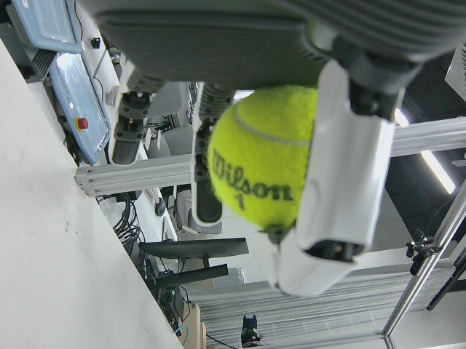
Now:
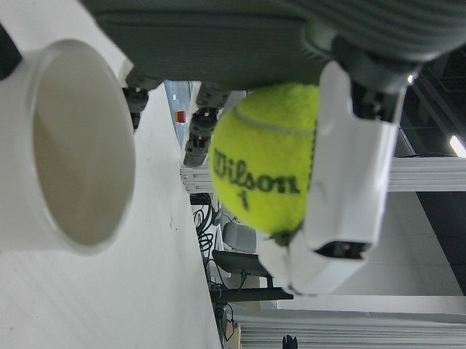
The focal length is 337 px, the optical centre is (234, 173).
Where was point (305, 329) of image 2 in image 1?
[266, 299]
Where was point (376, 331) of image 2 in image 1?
[330, 290]
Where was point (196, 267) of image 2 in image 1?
[118, 262]
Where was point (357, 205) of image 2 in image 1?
moved
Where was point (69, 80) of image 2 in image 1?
out of view
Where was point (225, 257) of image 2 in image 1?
[154, 247]
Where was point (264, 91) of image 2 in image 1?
moved
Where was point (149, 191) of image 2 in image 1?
[28, 205]
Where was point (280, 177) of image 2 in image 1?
moved
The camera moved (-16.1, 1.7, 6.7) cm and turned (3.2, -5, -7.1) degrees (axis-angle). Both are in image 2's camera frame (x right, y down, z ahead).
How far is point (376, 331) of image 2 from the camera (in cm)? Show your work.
Same point in image 1: (330, 290)
Lens distortion: small
Corrected for the turn = (330, 290) rotated by (-3.2, 5, 7.1) degrees = (348, 329)
Shift in x = 348 - 376 = -28 px
Pixels from centre = 348 - 234 = 114 px
Depth = (focal length × move right - pixels from centre × move ahead) / shift = (337 × (-16.1) - 114 × 6.7) / (-28) = (-5425.7 - 763.8) / (-28) = -6189.5 / (-28) = 221.1 cm
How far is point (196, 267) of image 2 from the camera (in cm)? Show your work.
Same point in image 1: (118, 262)
Lens distortion: small
Corrected for the turn = (118, 262) rotated by (-3.2, 5, 7.1) degrees = (137, 267)
Shift in x = 137 - 196 = -59 px
Pixels from centre = 137 - 234 = -97 px
Depth = (focal length × move right - pixels from centre × move ahead) / shift = (337 × (-16.1) - (-97) × 6.7) / (-59) = (-5425.7 - (-649.9)) / (-59) = -4775.8 / (-59) = 80.9 cm
